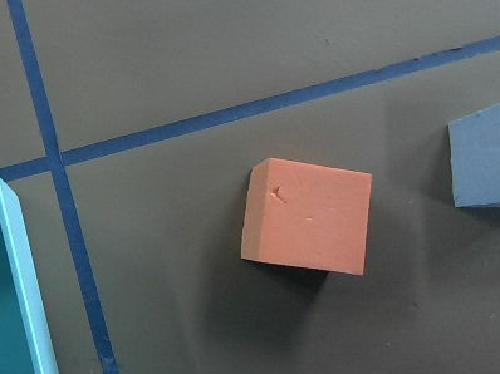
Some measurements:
### What's the z-distance of the orange cube from the camera?
34.2 cm

### narrower than 20 cm, the orange cube?
Yes

### Give the depth of the blue tape cross at (34, 75) relative to the camera.
39.8 cm

